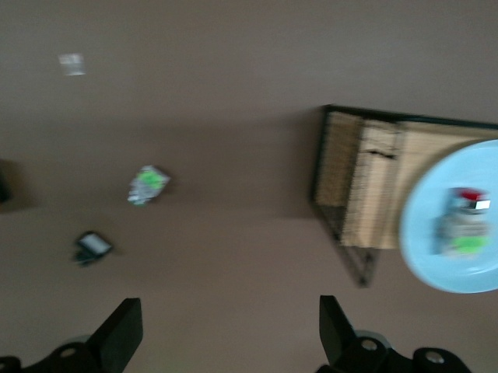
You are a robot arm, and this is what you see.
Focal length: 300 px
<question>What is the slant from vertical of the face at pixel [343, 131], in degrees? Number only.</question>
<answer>18</answer>
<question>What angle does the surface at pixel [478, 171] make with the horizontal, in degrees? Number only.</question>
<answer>11</answer>
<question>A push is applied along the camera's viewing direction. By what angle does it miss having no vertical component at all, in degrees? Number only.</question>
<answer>73</answer>
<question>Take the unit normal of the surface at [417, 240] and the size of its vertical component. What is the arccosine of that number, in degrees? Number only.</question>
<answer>26</answer>
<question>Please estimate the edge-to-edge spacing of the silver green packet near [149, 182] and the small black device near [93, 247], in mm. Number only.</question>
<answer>101</answer>
